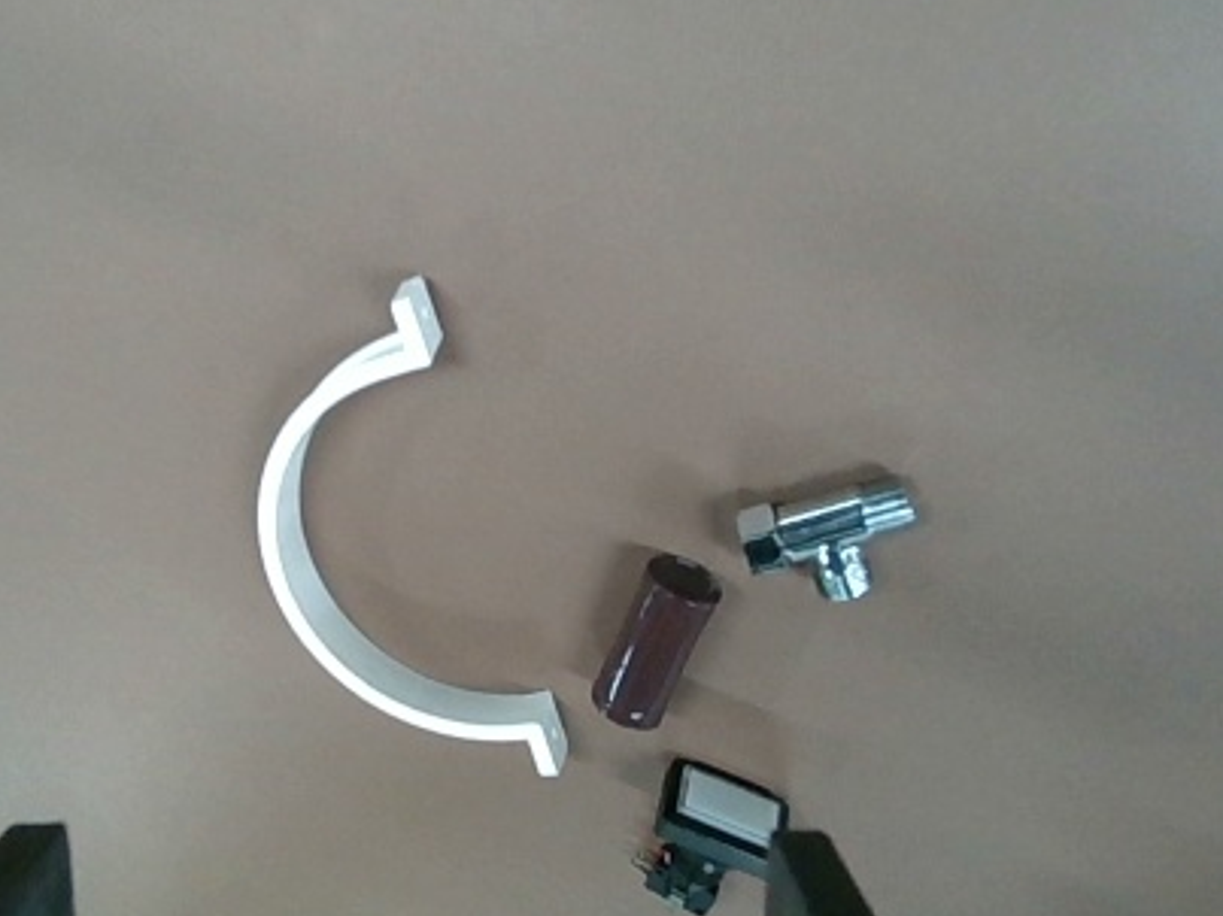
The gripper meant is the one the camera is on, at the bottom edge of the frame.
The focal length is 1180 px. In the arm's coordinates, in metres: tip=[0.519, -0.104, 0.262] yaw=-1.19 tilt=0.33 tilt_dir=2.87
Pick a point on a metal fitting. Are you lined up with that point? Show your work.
Metal fitting: at (823, 535)
Going straight down, the gripper lands at: (620, 360)
Offset right in the image ≈ 0.073 m
Offset up in the image ≈ -0.055 m
Image right, in the arm's axes = (cos(yaw), sin(yaw)) = (cos(-1.19), sin(-1.19)) = (0.372, -0.928)
Image up, in the arm's axes = (-sin(yaw), cos(yaw)) = (0.928, 0.372)
Move = offset right * image right + offset up * image up = 0.073 * (0.372, -0.928) + (-0.055) * (0.928, 0.372) = (-0.024, -0.088) m
Target = tip + move = (0.519, -0.104) + (-0.024, -0.088) = (0.495, -0.192) m
Distance to move = sqrt((-0.024)^2 + (-0.088)^2) = 0.091 m
Lined up (within 0.02 m)? 0.091 >= 0.02, so no
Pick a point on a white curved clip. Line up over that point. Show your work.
White curved clip: at (350, 656)
Going straight down, the gripper lands at: (620, 360)
Offset right in the image ≈ -0.105 m
Offset up in the image ≈ -0.123 m
Image right, in the arm's axes = (cos(yaw), sin(yaw)) = (cos(-1.19), sin(-1.19)) = (0.372, -0.928)
Image up, in the arm's axes = (-sin(yaw), cos(yaw)) = (0.928, 0.372)
Move = offset right * image right + offset up * image up = -0.105 * (0.372, -0.928) + (-0.123) * (0.928, 0.372) = (-0.153, 0.052) m
Target = tip + move = (0.519, -0.104) + (-0.153, 0.052) = (0.366, -0.052) m
Distance to move = sqrt((-0.153)^2 + 0.052^2) = 0.162 m
Lined up already (within 0.02 m)? 0.162 >= 0.02, so no
